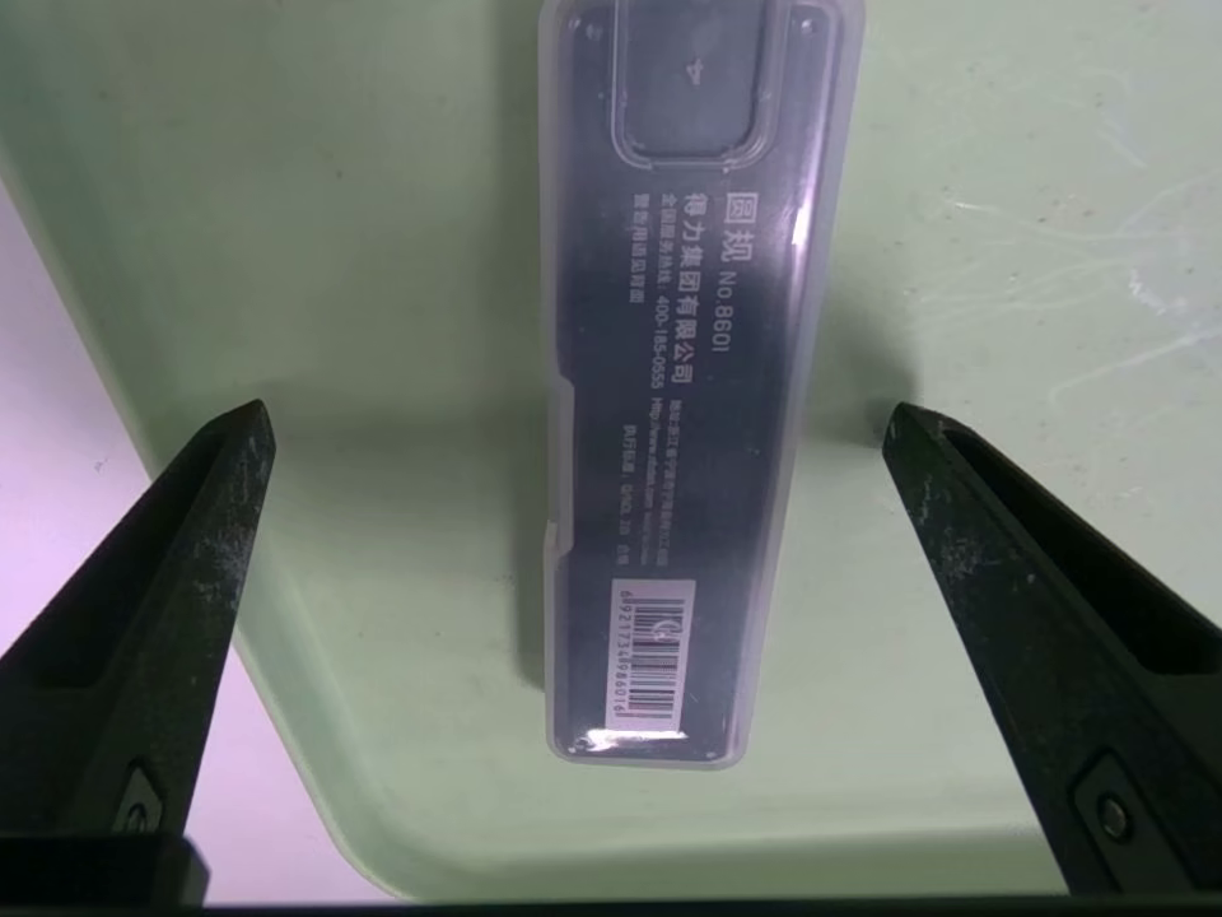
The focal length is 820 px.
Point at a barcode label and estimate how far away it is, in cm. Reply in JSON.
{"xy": [649, 600], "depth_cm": 13.0}
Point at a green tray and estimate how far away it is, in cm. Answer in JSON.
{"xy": [265, 157], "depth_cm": 11.6}
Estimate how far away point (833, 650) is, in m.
0.150
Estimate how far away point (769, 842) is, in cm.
17.8
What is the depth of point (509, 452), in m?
0.136
